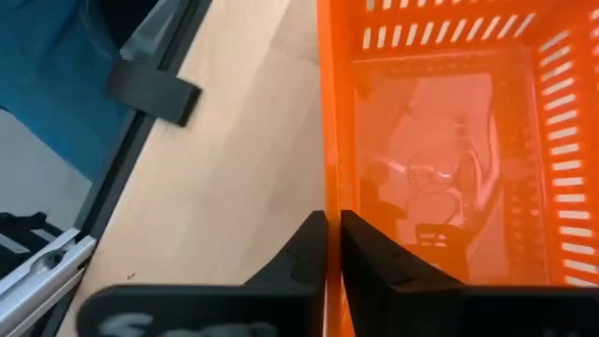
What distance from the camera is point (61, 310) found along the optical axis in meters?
0.169

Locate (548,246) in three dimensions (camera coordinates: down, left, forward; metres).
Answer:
(0.040, -0.130, 0.158)

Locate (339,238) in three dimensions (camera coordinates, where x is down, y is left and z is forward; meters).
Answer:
(0.021, -0.012, 0.092)

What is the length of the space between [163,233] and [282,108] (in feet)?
0.311

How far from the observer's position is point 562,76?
0.149m

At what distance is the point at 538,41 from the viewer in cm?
16.0

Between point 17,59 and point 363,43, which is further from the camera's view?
point 17,59

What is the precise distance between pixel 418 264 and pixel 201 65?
160 mm

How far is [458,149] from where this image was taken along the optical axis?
167mm

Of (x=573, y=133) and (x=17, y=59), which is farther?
(x=17, y=59)

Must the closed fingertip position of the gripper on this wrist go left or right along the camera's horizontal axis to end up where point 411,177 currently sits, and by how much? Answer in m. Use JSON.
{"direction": "right", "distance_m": 0.051}

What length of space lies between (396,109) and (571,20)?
88 millimetres

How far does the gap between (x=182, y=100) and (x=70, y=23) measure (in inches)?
15.36

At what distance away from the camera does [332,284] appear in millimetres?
89

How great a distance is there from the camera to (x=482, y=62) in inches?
6.61

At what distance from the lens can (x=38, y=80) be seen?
40.2 cm

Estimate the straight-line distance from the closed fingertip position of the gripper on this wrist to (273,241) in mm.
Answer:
57

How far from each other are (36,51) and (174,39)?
362mm

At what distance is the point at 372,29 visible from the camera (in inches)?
6.08

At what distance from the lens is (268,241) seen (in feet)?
0.517

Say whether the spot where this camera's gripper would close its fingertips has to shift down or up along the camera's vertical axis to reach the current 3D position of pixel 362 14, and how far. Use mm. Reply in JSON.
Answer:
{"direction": "up", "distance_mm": 93}

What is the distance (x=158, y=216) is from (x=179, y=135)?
4.7 cm

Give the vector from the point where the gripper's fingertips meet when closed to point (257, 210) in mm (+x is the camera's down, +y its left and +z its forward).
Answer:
(3, 33, 51)

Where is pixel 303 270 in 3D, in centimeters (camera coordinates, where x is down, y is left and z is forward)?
(2.1, -0.1, 6.4)
